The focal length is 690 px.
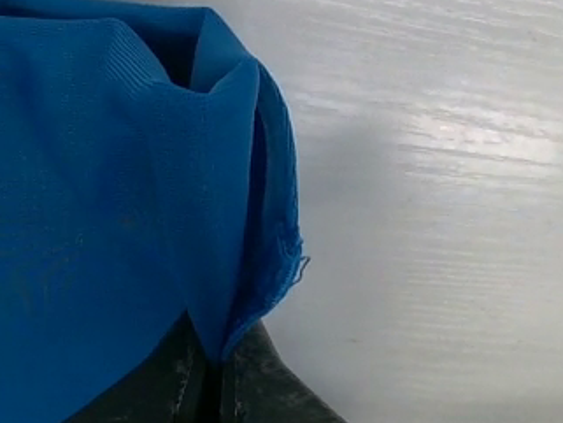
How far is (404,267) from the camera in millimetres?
194

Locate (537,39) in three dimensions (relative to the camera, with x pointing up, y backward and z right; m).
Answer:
(0.040, -0.166, 0.060)

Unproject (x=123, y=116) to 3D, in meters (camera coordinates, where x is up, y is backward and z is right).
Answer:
(0.021, -0.153, -0.035)

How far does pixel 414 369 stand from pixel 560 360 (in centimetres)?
4.7

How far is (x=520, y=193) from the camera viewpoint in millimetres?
186

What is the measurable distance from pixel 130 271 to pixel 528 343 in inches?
4.86

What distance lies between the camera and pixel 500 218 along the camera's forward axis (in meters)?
0.189

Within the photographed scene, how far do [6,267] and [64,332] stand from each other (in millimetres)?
25

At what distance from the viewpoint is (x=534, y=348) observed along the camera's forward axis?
0.214m

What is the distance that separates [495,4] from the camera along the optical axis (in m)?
0.161

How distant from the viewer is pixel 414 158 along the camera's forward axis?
6.99 inches

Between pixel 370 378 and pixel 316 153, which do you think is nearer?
pixel 316 153

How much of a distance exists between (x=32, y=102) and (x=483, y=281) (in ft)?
0.430

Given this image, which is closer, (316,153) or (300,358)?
(316,153)

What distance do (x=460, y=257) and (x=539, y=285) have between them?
0.028 meters

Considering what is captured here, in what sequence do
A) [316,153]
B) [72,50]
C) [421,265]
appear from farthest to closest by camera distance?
[421,265]
[316,153]
[72,50]

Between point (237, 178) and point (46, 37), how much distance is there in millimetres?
52

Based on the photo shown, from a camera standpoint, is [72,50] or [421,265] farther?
[421,265]

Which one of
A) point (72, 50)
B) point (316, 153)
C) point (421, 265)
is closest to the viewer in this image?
point (72, 50)

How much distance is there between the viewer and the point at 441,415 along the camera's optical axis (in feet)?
0.738

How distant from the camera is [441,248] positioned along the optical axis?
0.192 metres

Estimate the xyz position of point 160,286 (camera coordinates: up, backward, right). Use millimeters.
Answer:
(-20, -181, -32)

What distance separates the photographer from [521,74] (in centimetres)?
17.0
